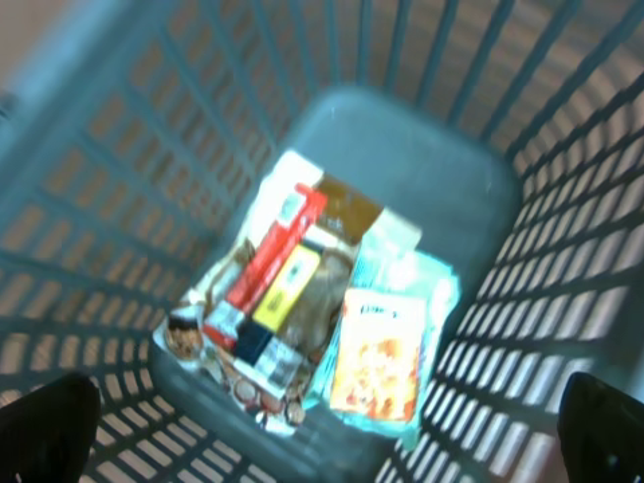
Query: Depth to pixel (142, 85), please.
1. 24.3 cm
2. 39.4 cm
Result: 1.
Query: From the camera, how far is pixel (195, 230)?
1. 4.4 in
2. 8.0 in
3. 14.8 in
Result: 3.
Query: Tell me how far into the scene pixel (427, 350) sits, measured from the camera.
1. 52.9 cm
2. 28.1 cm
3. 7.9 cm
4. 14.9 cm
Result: 2.
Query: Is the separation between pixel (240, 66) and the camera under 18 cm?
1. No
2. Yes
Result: 1.
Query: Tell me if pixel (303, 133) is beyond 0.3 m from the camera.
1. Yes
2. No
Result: 1.
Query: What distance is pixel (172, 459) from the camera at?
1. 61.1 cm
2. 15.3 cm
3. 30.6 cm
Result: 3.
